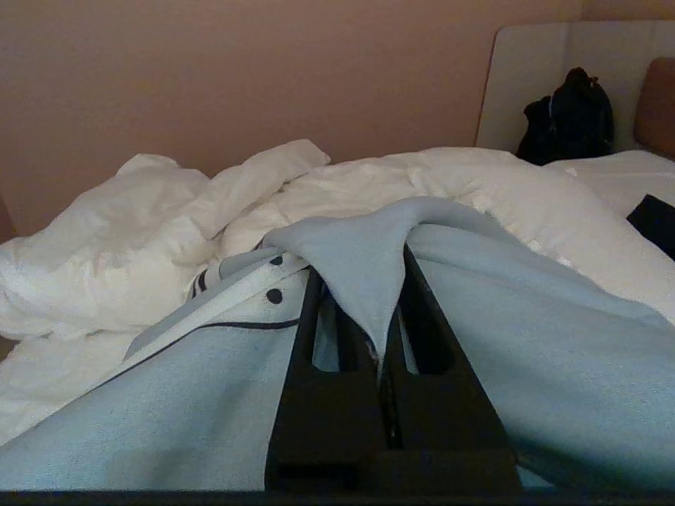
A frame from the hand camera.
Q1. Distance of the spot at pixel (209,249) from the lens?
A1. Seen from the camera, the spot at pixel (209,249) lies at a depth of 107.3 cm.

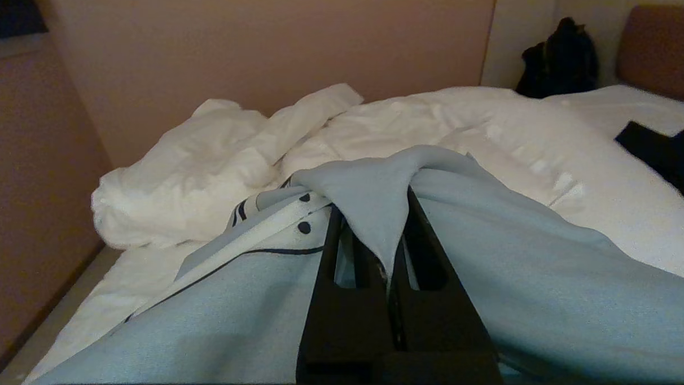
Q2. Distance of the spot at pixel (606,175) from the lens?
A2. Seen from the camera, the spot at pixel (606,175) lies at a depth of 84.2 cm.

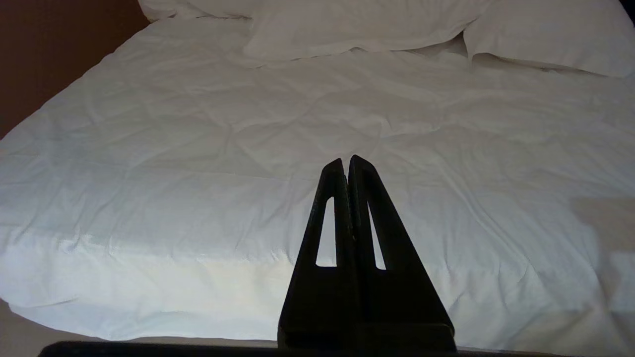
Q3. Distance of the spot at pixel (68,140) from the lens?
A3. Seen from the camera, the spot at pixel (68,140) lies at a depth of 65.3 cm.

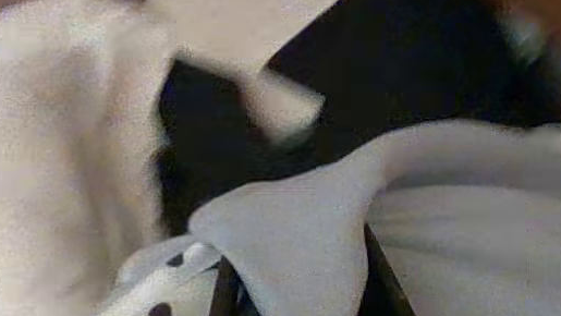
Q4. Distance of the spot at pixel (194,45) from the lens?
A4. Seen from the camera, the spot at pixel (194,45) lies at a depth of 114.0 cm.

